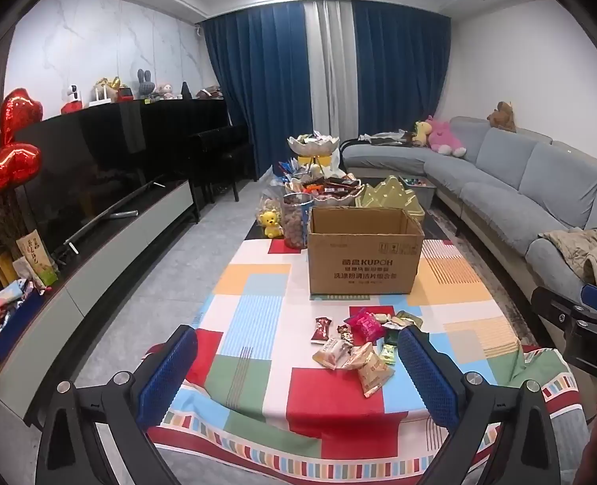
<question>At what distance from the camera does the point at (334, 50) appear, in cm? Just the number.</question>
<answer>217.2</answer>
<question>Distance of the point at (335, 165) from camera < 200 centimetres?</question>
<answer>Yes</answer>
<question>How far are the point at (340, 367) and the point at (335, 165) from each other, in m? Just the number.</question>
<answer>0.927</answer>
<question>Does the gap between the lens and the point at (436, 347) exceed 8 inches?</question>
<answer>Yes</answer>
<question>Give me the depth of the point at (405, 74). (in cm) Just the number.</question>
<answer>221.0</answer>
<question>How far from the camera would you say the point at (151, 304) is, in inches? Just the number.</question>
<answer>43.9</answer>
